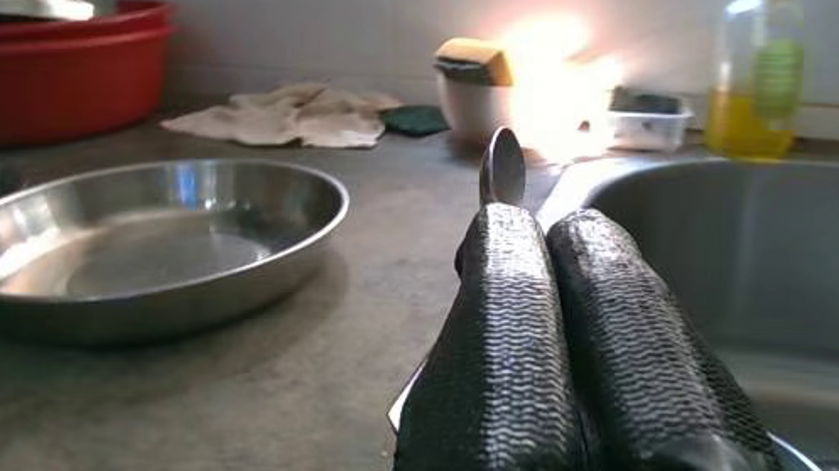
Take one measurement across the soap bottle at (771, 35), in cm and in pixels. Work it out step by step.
True size: about 5.9 cm
Edge pixels: (721, 29), (800, 40)
Size in the image = sqrt((800 - 721)^2 + (40 - 29)^2) = 80 px
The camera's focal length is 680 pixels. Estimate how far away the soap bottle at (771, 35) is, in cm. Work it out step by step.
Depth = focal length * true size / size in the image = 680 * 5.9 / 80 = 50.2 cm
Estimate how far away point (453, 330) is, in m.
0.068
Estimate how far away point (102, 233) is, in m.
0.375
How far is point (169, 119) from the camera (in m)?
0.696
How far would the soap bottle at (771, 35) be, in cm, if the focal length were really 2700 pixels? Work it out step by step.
Depth = focal length * true size / size in the image = 2700 * 5.9 / 80 = 199.1 cm
